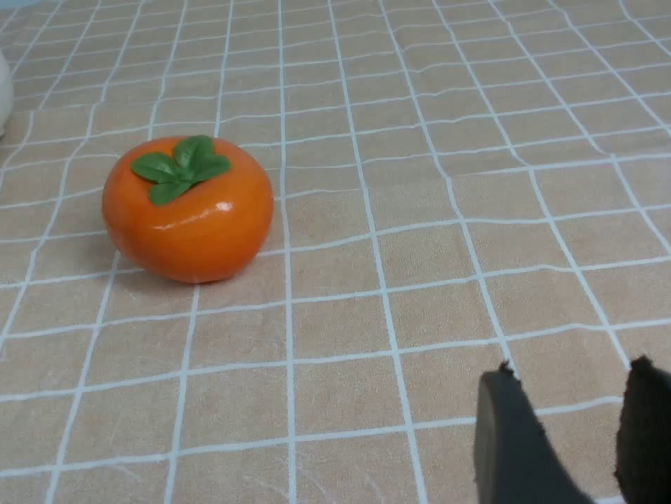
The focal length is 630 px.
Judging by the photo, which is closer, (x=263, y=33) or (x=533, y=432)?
(x=533, y=432)

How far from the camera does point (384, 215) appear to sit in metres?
0.354

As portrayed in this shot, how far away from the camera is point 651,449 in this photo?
9.8 cm

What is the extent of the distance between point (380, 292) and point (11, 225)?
237 mm

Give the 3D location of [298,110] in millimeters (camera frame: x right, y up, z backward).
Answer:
(-27, 103, -463)

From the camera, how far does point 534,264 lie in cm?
31.5

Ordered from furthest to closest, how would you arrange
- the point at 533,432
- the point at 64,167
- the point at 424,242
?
the point at 64,167, the point at 424,242, the point at 533,432

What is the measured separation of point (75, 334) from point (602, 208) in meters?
0.280

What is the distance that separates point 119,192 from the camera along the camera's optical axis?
306 mm

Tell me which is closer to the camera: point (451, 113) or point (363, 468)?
point (363, 468)

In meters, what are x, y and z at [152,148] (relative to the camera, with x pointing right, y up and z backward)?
(-0.094, 0.053, -0.326)

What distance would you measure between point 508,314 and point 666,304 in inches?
2.71

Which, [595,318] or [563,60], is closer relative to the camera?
[595,318]

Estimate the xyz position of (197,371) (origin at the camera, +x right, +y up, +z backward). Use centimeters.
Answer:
(-6.3, -5.4, -28.6)

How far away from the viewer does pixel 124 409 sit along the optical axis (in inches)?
10.82

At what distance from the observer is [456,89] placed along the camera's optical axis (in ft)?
1.509

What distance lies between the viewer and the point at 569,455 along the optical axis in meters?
0.238

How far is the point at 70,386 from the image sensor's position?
0.944 feet

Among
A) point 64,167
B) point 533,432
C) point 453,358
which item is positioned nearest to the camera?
point 533,432

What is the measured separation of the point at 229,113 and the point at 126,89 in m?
0.109

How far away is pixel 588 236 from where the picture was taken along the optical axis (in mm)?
326

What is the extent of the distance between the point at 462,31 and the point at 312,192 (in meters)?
0.244

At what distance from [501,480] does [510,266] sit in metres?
0.244
